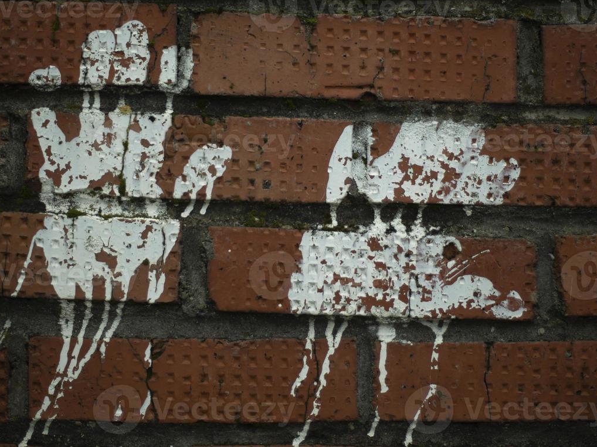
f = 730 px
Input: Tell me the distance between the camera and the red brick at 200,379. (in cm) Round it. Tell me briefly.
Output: 56 cm.
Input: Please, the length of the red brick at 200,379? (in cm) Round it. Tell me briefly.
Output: 25 cm, roughly.
